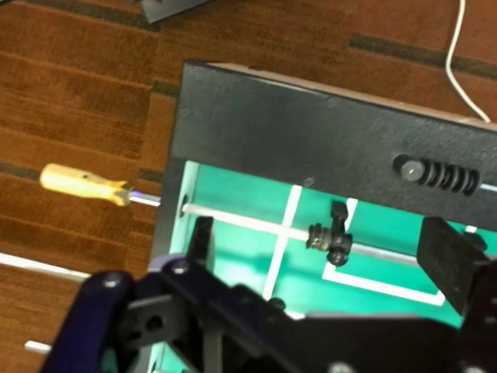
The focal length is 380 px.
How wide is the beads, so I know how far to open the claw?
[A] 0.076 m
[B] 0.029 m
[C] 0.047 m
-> B
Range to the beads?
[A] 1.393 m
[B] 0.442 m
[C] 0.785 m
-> B
